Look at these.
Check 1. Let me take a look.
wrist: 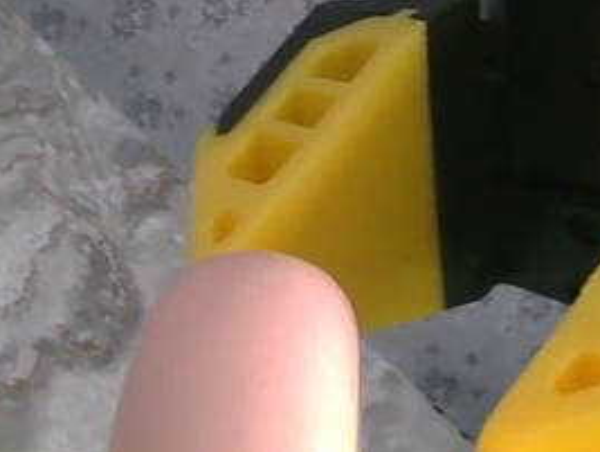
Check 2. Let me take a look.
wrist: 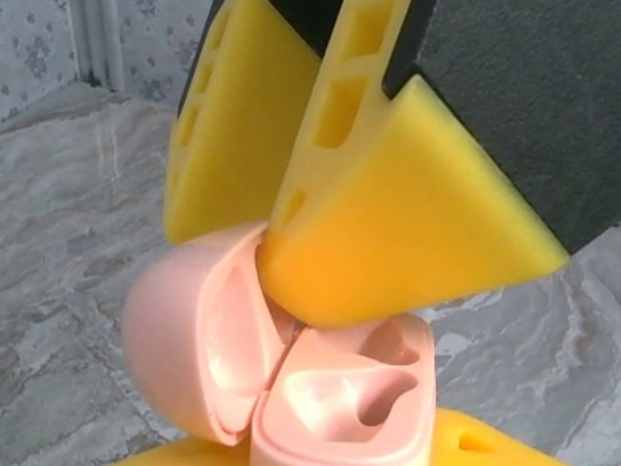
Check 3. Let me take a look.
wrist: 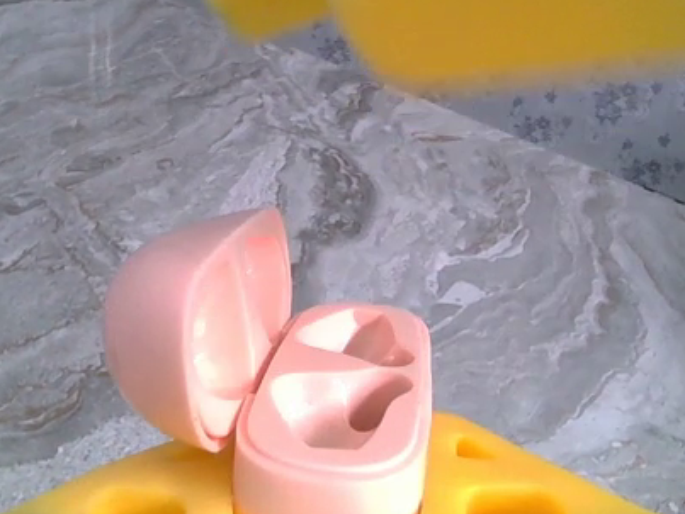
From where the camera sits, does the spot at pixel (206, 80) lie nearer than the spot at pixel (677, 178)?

Yes

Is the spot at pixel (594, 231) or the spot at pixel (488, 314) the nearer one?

spot at pixel (488, 314)

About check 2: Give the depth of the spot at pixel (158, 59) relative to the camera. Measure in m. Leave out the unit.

0.808

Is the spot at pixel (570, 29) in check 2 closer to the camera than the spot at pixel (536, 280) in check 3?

Yes

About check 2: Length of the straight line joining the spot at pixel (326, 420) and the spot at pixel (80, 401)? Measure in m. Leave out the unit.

0.374

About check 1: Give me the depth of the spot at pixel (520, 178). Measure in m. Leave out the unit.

0.167

